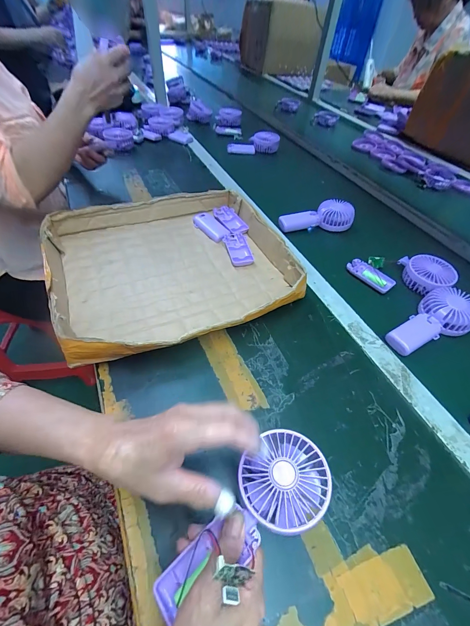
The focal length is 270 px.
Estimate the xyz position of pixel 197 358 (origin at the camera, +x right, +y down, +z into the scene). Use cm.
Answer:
(-5.8, 7.1, 42.4)

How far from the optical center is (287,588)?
0.881 ft

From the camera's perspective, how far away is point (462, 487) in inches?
13.29

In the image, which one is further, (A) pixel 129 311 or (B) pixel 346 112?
(B) pixel 346 112

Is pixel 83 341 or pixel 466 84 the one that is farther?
pixel 466 84

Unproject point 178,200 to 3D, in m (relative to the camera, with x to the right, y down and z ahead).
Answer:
(-0.132, -0.263, 0.641)

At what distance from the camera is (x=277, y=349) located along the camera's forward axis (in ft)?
1.461

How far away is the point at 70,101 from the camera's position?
1.924 ft

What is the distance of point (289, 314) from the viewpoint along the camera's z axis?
49.5 centimetres

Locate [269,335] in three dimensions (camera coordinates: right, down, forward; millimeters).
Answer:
(58, 38, 461)

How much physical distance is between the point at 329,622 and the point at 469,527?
7.64 inches

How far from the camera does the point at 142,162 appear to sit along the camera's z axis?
2.884ft

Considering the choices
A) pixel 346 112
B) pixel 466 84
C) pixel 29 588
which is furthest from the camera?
pixel 346 112

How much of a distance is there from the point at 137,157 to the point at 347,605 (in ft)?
3.669

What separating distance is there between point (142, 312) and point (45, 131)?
52.7 cm

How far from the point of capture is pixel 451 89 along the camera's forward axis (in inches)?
39.46

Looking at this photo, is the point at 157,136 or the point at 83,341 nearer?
the point at 83,341

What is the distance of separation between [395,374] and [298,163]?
3.065 ft

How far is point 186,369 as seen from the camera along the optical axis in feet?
1.359

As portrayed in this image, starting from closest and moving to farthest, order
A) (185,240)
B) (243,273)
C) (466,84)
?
(243,273) < (185,240) < (466,84)

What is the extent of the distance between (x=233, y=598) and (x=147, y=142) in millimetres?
1203

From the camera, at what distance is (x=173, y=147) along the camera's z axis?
3.381 feet

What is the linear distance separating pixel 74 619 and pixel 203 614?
0.443 ft
